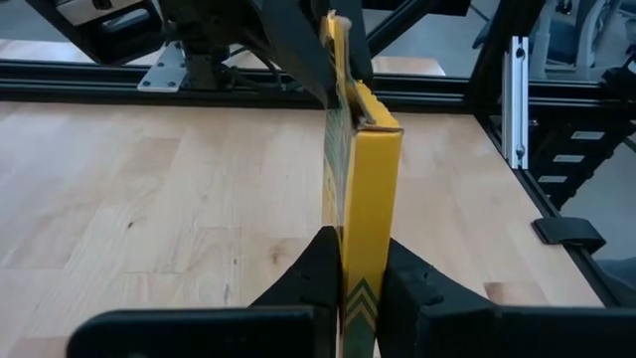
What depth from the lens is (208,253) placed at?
0.260 metres

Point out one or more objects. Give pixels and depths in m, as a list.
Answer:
- box (365, 261): 0.074 m

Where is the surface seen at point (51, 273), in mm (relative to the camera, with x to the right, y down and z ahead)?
(-202, 69, 239)

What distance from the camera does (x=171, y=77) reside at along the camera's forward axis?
411mm

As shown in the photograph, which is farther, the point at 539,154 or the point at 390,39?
the point at 539,154

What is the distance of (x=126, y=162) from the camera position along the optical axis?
32.9cm

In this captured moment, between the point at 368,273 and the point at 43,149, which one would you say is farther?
the point at 43,149

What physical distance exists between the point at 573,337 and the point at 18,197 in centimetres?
39.4

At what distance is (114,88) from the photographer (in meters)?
0.399

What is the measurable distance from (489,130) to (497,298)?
0.234 meters

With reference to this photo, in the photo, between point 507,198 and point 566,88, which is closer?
point 507,198

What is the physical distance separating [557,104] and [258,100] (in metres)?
0.397

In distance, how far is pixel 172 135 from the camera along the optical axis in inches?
14.35

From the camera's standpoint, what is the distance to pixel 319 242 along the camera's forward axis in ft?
0.301

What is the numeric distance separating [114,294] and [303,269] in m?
0.222

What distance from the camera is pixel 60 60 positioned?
0.465 meters

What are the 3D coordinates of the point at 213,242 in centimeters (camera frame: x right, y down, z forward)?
(-8.9, 5.0, 26.8)

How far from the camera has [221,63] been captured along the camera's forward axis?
39.5 centimetres
